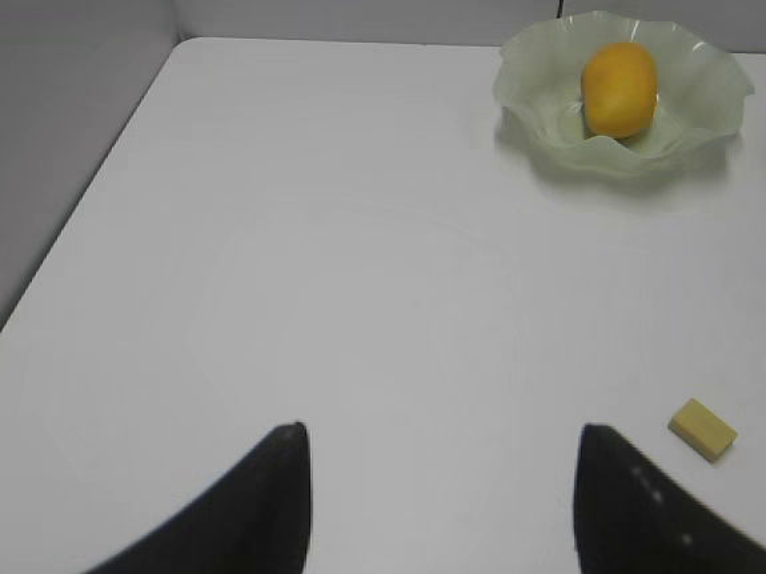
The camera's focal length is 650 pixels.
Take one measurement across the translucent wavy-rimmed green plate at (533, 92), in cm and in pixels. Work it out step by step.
Physical size ≈ 19.6 cm
Edge pixels: (496, 81), (742, 118)
Apparent size = sqrt((742 - 496)^2 + (118 - 81)^2) = 249 px
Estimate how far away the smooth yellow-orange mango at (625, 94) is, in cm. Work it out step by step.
Physical size ≈ 6.3 cm
Edge pixels: (581, 94), (657, 94)
Apparent size = 657 - 581 = 76 px
Distance = focal length * physical size / apparent size = 650 * 6.3 / 76 = 53.9 cm
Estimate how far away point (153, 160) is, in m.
0.563
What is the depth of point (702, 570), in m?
0.073
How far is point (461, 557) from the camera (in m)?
0.344
